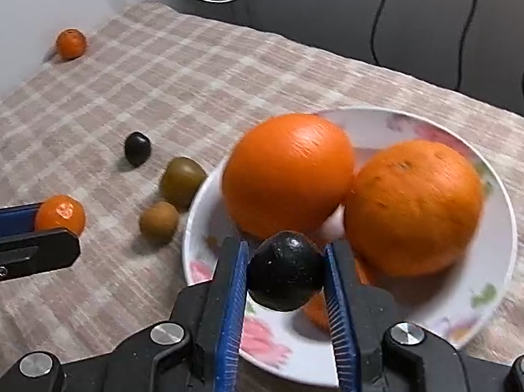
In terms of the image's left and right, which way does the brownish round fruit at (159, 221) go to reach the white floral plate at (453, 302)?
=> right
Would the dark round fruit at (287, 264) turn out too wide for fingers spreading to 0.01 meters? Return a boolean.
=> true
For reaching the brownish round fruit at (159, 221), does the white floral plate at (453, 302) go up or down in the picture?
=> up
